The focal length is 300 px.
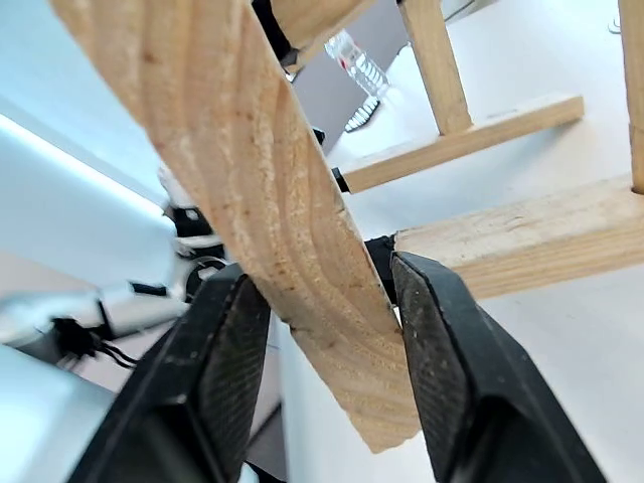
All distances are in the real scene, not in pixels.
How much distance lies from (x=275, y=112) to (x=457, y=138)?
283 mm

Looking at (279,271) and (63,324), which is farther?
(63,324)

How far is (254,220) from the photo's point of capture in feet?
0.239

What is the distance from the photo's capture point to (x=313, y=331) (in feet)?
0.296

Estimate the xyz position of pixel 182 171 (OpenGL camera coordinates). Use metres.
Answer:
(-0.032, 0.018, -0.067)

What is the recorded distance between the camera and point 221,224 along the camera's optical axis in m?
0.073

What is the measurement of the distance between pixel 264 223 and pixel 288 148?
0.060ft

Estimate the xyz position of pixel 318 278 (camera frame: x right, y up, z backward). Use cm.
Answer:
(-0.2, -0.7, -8.1)

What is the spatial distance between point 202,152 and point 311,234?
0.099ft

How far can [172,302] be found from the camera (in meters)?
0.379

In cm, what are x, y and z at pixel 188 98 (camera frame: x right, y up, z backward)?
(-2.9, 3.2, -6.3)

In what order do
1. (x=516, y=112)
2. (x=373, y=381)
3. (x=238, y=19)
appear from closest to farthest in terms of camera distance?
(x=238, y=19)
(x=373, y=381)
(x=516, y=112)

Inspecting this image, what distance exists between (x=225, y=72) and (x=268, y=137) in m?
0.014

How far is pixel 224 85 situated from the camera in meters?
0.063

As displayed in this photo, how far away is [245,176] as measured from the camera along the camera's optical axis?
0.228 ft

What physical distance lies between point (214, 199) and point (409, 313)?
5.4 centimetres

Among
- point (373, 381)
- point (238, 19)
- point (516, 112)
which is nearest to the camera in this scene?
point (238, 19)

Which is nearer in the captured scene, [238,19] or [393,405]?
[238,19]

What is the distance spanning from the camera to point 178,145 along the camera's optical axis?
0.214 feet

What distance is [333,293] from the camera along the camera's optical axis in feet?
0.276

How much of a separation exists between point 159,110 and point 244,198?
24mm

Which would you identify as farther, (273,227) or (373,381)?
(373,381)

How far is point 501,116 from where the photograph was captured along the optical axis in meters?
0.286
